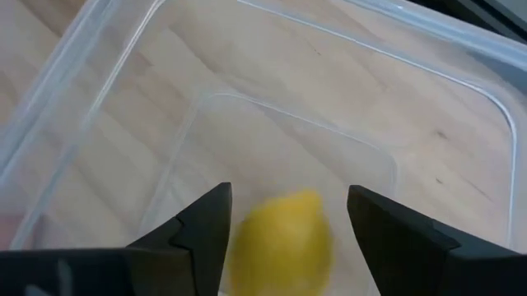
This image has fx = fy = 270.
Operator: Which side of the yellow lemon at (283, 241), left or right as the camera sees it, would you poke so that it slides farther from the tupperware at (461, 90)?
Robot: right
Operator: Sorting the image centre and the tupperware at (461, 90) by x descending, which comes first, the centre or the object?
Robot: the object
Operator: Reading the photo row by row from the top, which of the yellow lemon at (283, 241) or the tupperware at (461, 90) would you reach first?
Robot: the tupperware
